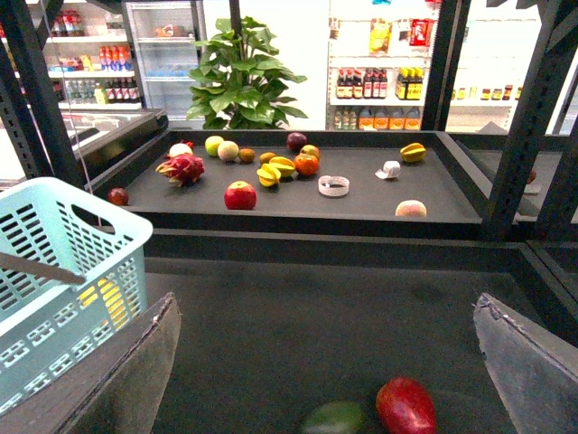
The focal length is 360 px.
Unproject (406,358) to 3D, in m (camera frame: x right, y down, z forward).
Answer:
(0.199, 0.232, 0.606)

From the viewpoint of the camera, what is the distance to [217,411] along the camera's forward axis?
1.777ft

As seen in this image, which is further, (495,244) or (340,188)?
(340,188)

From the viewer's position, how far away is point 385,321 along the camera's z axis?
0.682 metres

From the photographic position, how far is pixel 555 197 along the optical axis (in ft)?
2.568

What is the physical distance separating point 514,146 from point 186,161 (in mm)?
948

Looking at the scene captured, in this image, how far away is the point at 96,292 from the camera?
1.424 ft

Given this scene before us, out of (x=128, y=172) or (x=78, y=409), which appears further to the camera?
(x=128, y=172)

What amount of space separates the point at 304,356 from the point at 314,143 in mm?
1079

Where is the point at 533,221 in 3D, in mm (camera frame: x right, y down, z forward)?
(587, 0, 857)

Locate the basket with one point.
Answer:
(63, 272)

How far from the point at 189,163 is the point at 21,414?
1216 millimetres

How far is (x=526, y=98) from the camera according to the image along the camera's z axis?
683 millimetres

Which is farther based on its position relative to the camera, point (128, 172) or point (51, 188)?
point (128, 172)

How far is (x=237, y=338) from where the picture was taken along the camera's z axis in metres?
0.661

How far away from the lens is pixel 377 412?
0.521 metres

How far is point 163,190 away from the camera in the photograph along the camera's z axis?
1193 millimetres

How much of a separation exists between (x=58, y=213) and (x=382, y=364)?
2.026 feet
